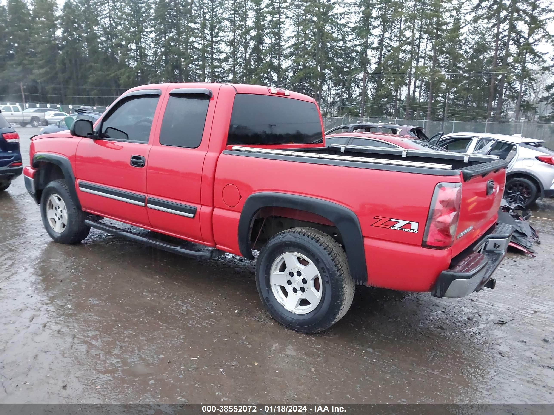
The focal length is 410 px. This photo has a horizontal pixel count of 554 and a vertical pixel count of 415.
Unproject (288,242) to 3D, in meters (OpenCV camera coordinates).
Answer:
(0.09, 0.28, 3.24)

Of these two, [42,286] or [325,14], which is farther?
[325,14]

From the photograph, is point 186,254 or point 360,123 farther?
point 360,123

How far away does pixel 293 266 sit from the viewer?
3299 millimetres

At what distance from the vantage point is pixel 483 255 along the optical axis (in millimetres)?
3143

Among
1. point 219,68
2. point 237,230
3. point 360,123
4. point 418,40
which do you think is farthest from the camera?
point 219,68

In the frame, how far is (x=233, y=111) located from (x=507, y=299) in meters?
3.36

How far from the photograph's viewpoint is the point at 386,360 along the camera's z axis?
303 centimetres

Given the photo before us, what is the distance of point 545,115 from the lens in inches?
1145

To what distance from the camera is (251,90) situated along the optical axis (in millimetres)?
3928

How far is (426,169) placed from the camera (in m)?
2.66

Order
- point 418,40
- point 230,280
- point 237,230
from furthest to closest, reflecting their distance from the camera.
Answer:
point 418,40, point 230,280, point 237,230

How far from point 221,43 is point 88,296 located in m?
40.1

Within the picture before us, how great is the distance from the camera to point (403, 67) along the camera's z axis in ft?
105

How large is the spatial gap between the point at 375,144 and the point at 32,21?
61230mm

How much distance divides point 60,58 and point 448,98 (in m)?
45.8

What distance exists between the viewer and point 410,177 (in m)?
2.68

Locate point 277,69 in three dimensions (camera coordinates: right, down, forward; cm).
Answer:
(5, -1243, 3650)

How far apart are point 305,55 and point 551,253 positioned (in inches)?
1243

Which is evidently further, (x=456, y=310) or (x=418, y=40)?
(x=418, y=40)

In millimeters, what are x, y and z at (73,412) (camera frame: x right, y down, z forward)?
(-1216, 1229, 2424)

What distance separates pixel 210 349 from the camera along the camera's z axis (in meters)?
3.08

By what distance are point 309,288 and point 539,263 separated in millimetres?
3827
